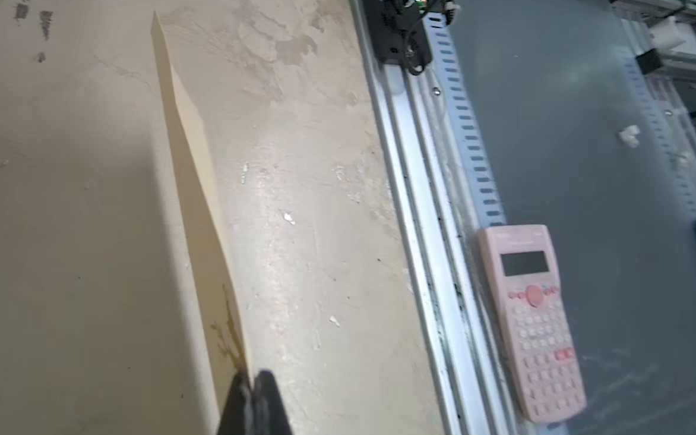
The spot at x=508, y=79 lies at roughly 508 millimetres from the camera.
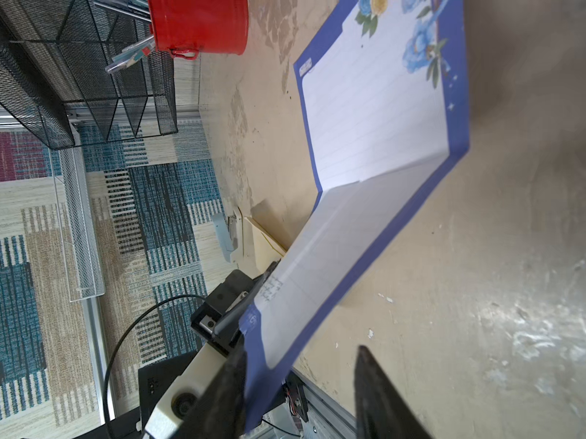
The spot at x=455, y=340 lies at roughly 156 millimetres from the camera.
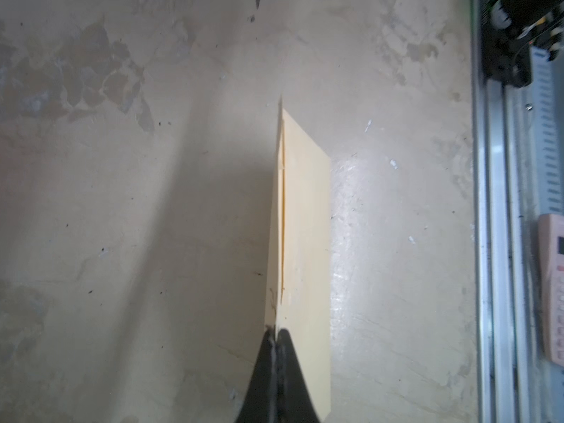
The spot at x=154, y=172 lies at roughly 207 millimetres from the camera.
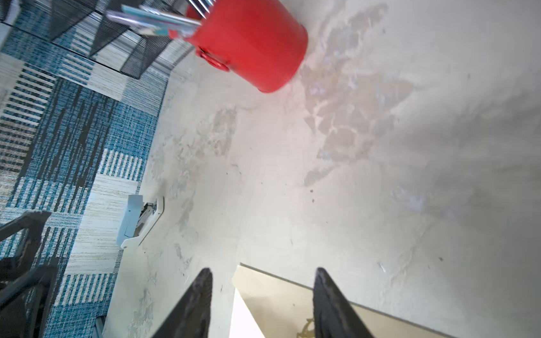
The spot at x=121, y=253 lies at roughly 653 millimetres from the camera.
